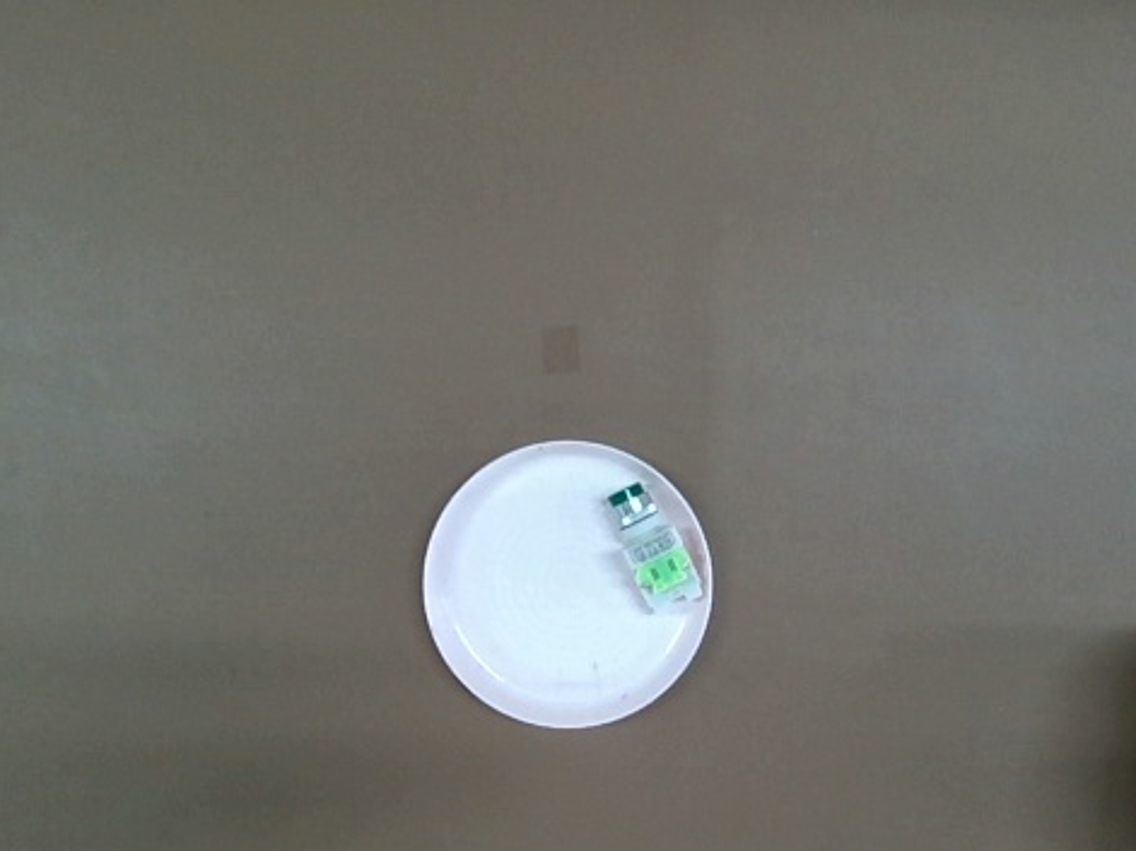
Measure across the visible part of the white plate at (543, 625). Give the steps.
Physical size: about 18.4 cm
Edges: (569, 442), (569, 726)
Size in the image = 726 - 442 = 284 px
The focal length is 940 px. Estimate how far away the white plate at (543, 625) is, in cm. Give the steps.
Distance = focal length * physical size / size in the image = 940 * 18.4 / 284 = 60.9 cm
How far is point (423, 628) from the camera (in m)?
0.61
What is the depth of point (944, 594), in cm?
62.0
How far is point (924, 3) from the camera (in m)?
0.59
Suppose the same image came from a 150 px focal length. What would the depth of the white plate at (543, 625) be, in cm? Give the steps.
Distance = focal length * physical size / size in the image = 150 * 18.4 / 284 = 9.7 cm
